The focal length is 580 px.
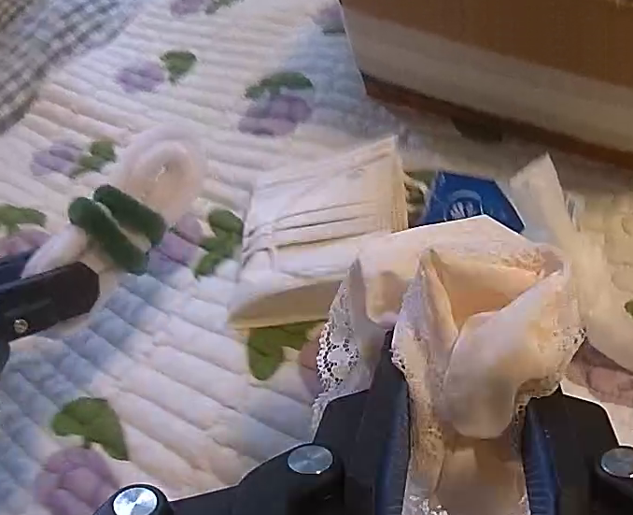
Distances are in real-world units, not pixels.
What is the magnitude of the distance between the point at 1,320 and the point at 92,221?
5.3 cm

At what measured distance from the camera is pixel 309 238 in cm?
26.8

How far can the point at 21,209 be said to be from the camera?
342mm

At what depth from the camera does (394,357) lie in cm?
10.5

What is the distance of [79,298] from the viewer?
0.195 meters

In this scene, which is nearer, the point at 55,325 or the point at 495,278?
the point at 495,278

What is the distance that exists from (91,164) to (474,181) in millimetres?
255

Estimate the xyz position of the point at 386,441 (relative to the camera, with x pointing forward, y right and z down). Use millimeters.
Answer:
(85, 10, 28)

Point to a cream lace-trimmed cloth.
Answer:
(495, 331)

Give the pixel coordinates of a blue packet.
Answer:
[467, 205]

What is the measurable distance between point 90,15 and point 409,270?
51.8cm

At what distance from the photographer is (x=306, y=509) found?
0.240ft

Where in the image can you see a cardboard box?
(541,69)

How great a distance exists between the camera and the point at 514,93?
26.3cm

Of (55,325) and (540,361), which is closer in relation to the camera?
(540,361)

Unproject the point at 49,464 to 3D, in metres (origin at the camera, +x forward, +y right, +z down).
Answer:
(0.238, -0.129, 0.096)

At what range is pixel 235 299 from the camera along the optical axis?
0.842 feet

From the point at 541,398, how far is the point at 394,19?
0.754 feet

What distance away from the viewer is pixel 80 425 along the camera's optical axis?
0.816ft

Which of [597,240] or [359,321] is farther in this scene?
[597,240]
